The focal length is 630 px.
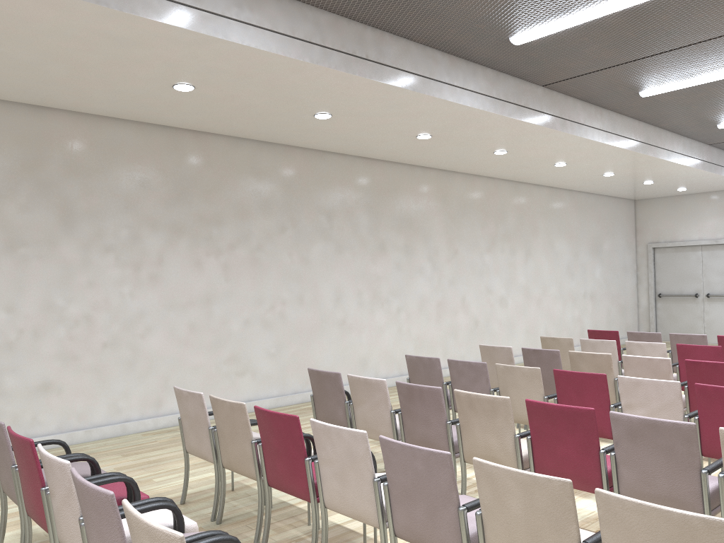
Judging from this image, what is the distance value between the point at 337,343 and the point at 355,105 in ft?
12.1

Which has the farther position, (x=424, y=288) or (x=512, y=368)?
(x=424, y=288)

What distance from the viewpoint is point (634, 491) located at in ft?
11.2

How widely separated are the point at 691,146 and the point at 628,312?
538 cm

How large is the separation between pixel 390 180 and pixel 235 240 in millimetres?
2987

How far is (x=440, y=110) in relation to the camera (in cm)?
693

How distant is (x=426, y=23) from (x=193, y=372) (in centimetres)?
471

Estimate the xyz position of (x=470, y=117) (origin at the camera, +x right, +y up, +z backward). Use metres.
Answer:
(1.25, 1.79, -7.23)

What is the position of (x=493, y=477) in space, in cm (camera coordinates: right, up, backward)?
(53, -83, -252)

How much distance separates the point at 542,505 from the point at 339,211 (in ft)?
23.1

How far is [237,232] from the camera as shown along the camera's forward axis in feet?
26.2

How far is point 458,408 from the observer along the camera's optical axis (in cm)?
424

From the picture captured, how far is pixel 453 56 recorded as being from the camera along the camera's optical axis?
261 inches

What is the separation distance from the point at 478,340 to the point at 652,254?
666 centimetres

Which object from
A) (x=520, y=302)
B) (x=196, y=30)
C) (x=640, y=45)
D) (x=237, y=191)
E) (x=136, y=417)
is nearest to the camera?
(x=196, y=30)

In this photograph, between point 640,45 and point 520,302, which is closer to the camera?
point 640,45

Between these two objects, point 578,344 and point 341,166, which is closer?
point 341,166

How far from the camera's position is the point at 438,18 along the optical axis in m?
5.68

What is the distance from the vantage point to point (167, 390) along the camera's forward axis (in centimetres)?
730

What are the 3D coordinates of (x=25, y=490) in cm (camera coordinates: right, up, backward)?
(-176, -114, -328)

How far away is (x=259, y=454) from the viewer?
3.87m

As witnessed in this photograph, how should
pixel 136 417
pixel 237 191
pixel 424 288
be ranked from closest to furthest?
1. pixel 136 417
2. pixel 237 191
3. pixel 424 288

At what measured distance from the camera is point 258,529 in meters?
3.93
